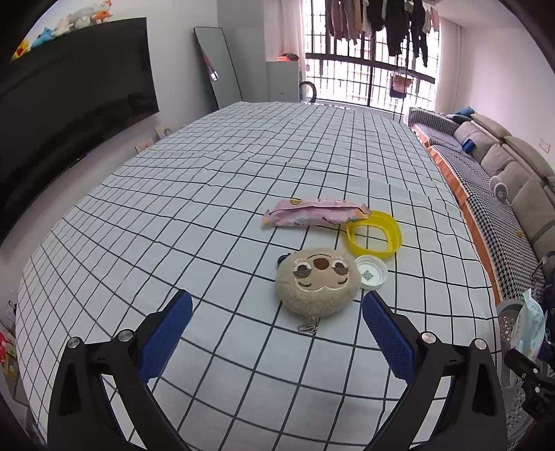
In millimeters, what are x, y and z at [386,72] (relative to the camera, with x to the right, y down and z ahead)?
(1864, -2711, 2494)

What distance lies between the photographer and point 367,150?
45.2 cm

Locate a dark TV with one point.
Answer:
[69, 104]

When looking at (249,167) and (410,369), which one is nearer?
(410,369)

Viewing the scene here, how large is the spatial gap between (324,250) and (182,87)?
1939 mm

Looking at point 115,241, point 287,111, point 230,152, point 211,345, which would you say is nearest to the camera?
point 211,345

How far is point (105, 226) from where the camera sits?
0.288 metres

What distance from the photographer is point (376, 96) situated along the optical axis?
2.879 metres

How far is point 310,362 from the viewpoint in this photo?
0.505ft

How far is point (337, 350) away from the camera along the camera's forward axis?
161mm

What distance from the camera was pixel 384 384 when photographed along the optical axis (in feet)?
0.429

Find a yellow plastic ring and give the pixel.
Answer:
(375, 236)

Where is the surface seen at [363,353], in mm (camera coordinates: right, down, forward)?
(76, 109, 155)

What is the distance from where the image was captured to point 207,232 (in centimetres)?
26.9

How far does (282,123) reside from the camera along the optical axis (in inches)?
23.49

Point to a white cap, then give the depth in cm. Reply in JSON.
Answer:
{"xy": [371, 276], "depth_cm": 21.4}

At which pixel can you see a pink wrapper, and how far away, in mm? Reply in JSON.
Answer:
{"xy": [314, 212], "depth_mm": 251}

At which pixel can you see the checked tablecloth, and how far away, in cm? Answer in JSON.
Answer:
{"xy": [173, 208], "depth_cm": 30.9}

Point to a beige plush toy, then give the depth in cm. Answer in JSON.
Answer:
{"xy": [317, 281], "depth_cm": 16.8}

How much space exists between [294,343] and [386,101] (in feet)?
13.215

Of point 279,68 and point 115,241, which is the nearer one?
point 115,241

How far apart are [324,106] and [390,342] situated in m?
0.949

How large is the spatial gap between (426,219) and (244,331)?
0.990ft
